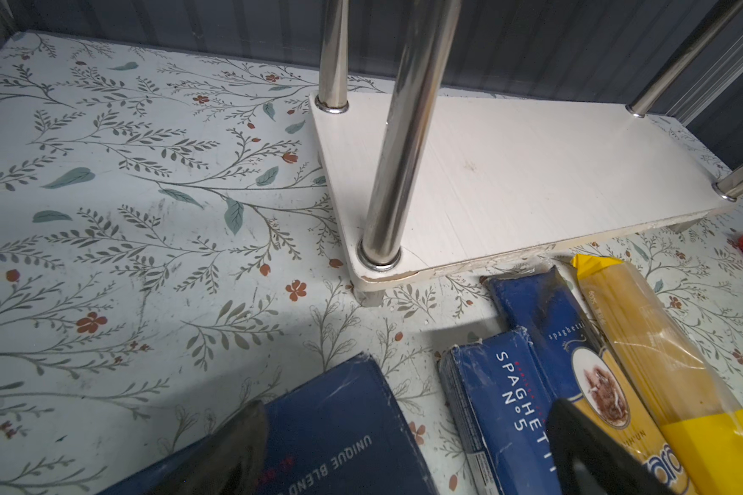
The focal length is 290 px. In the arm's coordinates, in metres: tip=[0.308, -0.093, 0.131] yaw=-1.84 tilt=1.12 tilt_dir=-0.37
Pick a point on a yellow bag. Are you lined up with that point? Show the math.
Yellow bag: at (736, 469)
Where the gripper would land if lowered straight down: (384, 434)
Offset right in the picture ≈ 0.262 m
Offset up in the picture ≈ -0.014 m
Picture right, in the arm's axes = (cos(yaw), sin(yaw)) = (cos(-1.84), sin(-1.84)) = (-0.266, -0.964)
Picture up, in the arm's axes = (-sin(yaw), cos(yaw)) = (0.964, -0.266)
Move = offset right × picture right + offset up × picture up = 0.262 × (-0.266, -0.964) + (-0.014) × (0.964, -0.266) = (-0.083, -0.249) m
New position = tip + move = (0.308, -0.093) + (-0.083, -0.249) = (0.225, -0.342) m
Length of the move = √((-0.083)² + (-0.249)²) = 0.262 m
Lined up (within 0.02 m)? 0.262 ≥ 0.02, so no
